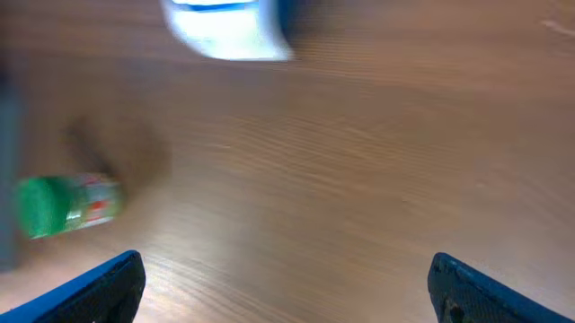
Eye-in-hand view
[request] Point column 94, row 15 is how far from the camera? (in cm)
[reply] 38.4 centimetres
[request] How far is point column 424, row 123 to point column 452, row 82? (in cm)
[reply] 3.6 centimetres
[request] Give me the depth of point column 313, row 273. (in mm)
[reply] 278 millimetres
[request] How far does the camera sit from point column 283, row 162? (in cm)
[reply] 28.5 centimetres
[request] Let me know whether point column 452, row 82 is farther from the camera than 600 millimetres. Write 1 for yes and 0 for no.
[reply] 0
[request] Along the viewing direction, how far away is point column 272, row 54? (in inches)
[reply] 10.6 inches
